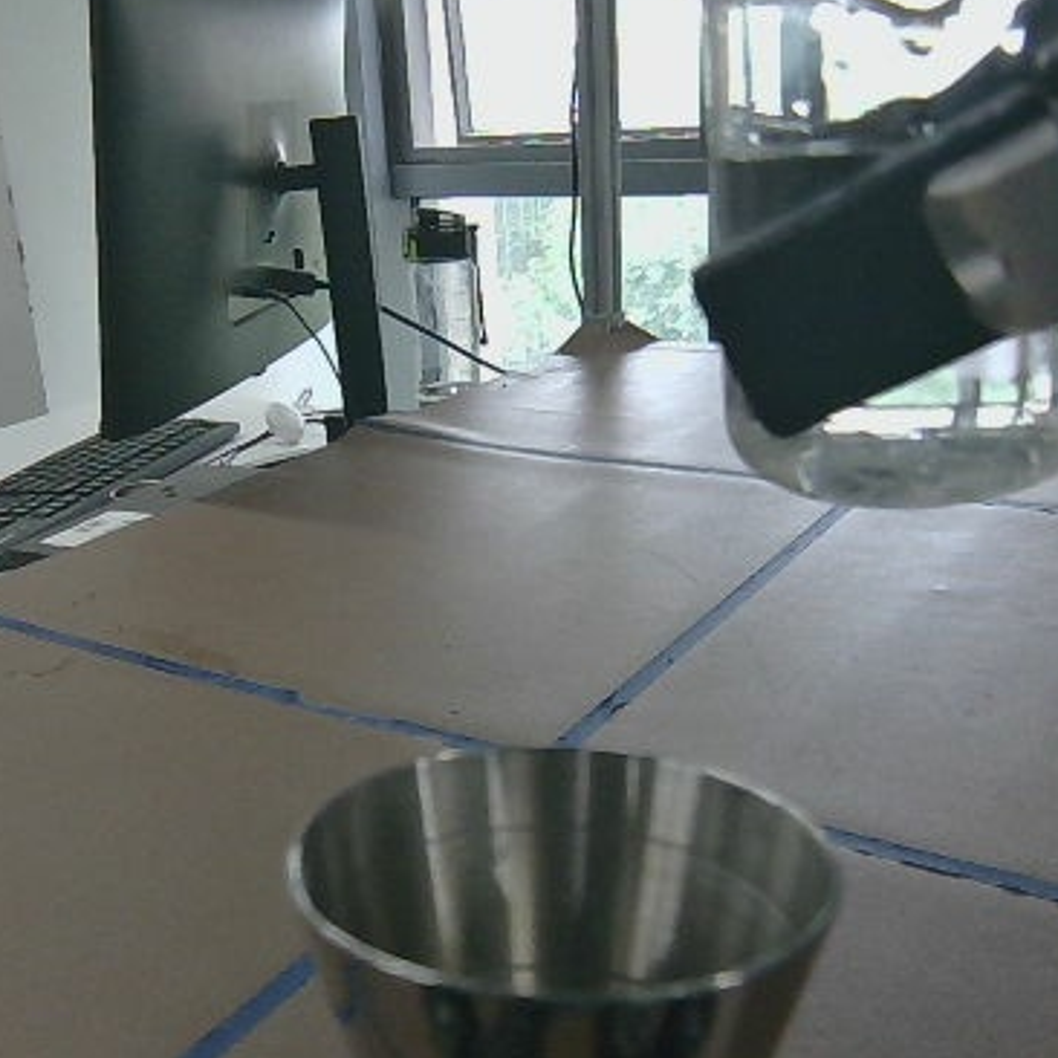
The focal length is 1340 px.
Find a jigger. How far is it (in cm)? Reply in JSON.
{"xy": [510, 1042], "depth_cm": 14.1}
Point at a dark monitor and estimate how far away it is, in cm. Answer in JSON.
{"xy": [226, 137], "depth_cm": 103.1}
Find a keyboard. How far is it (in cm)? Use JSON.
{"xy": [59, 484], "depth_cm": 128.1}
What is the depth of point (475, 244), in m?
1.371
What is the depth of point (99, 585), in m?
0.771
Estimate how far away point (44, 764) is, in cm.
56.8
